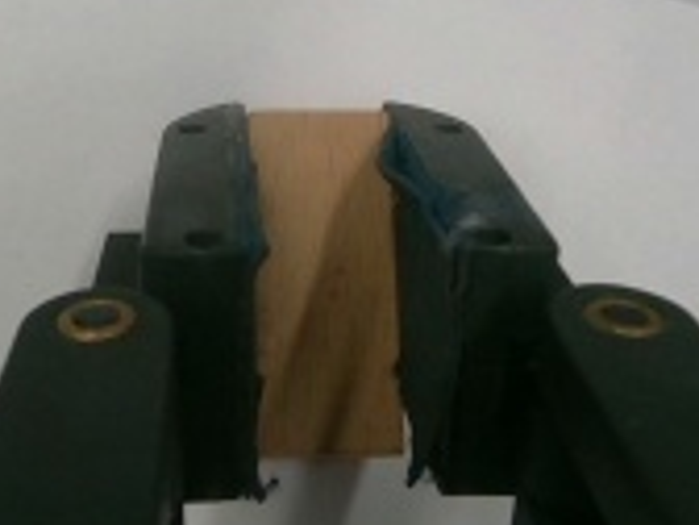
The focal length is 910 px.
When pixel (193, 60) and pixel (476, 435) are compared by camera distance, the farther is pixel (193, 60).
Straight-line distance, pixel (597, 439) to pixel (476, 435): 20 mm.
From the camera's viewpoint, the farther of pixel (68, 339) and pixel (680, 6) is pixel (680, 6).
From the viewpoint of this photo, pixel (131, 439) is 63 mm away.
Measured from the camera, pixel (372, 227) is 103 mm away.
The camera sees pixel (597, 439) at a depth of 70 mm.
